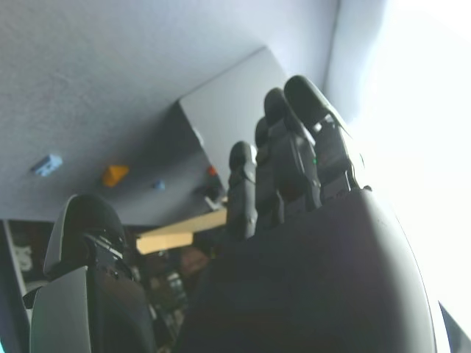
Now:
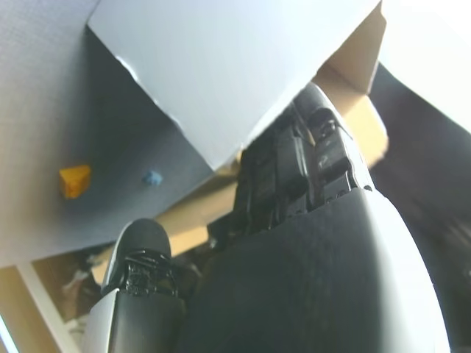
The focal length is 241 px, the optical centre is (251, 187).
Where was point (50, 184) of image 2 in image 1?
[98, 173]
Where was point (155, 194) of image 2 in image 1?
[153, 197]
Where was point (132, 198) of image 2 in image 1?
[137, 196]
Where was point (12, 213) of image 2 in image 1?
[63, 185]
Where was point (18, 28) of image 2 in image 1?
[145, 95]
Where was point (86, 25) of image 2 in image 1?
[177, 102]
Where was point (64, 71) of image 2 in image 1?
[152, 117]
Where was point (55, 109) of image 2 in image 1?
[134, 133]
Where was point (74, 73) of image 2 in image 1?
[156, 118]
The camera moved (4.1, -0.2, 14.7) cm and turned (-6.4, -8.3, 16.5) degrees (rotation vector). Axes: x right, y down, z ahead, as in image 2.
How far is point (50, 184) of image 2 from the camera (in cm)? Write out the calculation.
In image 1: (98, 173)
Lens distortion: small
With the camera's turn undone = (98, 173) rotated by (6.4, 8.3, -16.5) degrees = (141, 184)
Disparity in x = 141 - 50 = 91 px
Pixels from centre = 141 - 251 = -110 px
Depth = (focal length × move right - pixels from centre × move ahead) / disparity = (241 × 4.1 - (-110) × 14.7) / 91 = (988.1 - (-1617)) / 91 = 2605.1 / 91 = 28.6 cm
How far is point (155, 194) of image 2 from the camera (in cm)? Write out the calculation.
In image 1: (153, 197)
Lens distortion: small
With the camera's turn undone = (153, 197) rotated by (6.4, 8.3, -16.5) degrees = (194, 192)
Disparity in x = 194 - 155 = 39 px
Pixels from centre = 194 - 251 = -57 px
Depth = (focal length × move right - pixels from centre × move ahead) / disparity = (241 × 4.1 - (-57) × 14.7) / 39 = (988.1 - (-837.9)) / 39 = 1826 / 39 = 46.8 cm
